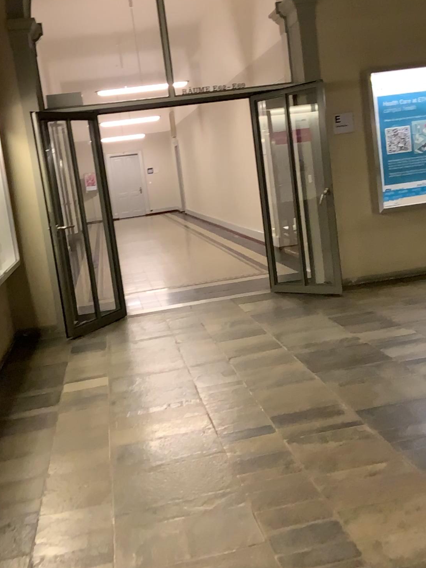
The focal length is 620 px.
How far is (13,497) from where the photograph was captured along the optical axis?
2977 millimetres

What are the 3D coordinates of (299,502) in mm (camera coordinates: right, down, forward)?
(357, 908, 2646)

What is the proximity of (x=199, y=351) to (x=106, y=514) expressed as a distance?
7.16 feet

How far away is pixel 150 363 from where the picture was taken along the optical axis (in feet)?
15.4

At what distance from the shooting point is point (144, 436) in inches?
137

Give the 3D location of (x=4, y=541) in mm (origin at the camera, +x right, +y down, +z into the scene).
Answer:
(-865, 1065, 2632)

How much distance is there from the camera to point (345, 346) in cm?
458

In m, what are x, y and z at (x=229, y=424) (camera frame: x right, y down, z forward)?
(0.09, 0.78, 3.49)

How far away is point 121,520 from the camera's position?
105 inches

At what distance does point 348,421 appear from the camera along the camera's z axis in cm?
334

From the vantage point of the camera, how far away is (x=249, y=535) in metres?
2.47

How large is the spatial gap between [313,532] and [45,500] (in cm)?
125

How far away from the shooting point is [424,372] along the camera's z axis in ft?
12.8

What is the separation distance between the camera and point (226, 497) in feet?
9.05
